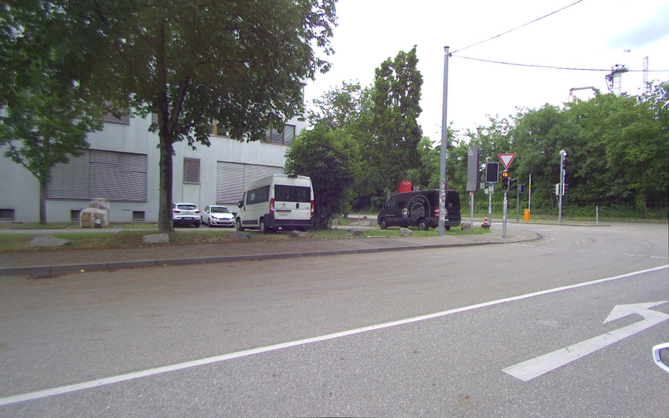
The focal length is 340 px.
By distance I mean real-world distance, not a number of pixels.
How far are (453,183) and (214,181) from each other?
3968 cm

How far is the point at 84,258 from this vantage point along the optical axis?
7974 mm

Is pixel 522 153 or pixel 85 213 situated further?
pixel 522 153

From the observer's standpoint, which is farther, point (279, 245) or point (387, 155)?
point (387, 155)

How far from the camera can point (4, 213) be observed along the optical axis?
21858mm

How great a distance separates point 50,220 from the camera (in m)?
21.1

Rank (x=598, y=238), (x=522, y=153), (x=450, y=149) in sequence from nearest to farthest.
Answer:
(x=598, y=238)
(x=522, y=153)
(x=450, y=149)

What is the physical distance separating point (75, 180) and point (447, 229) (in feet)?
80.2

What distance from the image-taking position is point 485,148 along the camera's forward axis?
169 ft

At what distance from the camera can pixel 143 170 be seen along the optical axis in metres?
25.6

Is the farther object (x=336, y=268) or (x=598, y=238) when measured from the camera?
(x=598, y=238)

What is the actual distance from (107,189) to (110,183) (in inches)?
19.6

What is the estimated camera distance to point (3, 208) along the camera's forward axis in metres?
21.8

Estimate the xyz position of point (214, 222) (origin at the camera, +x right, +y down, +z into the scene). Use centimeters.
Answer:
(-846, 71, 2363)

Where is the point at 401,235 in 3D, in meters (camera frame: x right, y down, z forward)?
(2.88, 1.03, 15.23)

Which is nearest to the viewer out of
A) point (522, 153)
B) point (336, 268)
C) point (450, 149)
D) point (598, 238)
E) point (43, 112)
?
point (336, 268)

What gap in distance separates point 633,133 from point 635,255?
28371 mm

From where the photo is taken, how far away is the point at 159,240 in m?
10.9

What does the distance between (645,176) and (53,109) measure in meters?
46.0

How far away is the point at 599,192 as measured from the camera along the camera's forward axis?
35.7 m

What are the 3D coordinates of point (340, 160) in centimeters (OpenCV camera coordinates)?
(22, -270, 1882)

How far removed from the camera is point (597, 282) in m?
6.99

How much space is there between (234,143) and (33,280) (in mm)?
23709
